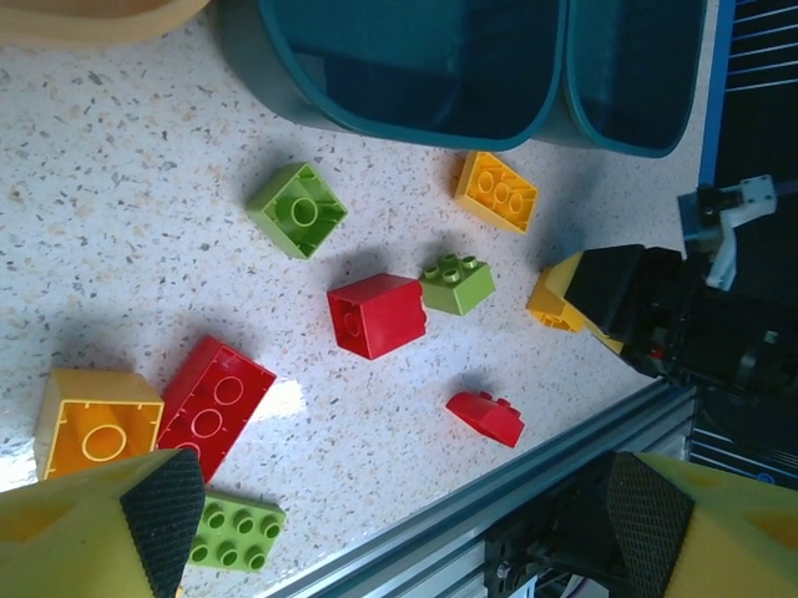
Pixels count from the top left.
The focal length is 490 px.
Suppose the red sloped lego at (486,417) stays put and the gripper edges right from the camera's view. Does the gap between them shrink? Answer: Yes
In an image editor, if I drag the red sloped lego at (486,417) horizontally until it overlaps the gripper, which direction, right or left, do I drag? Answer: Left
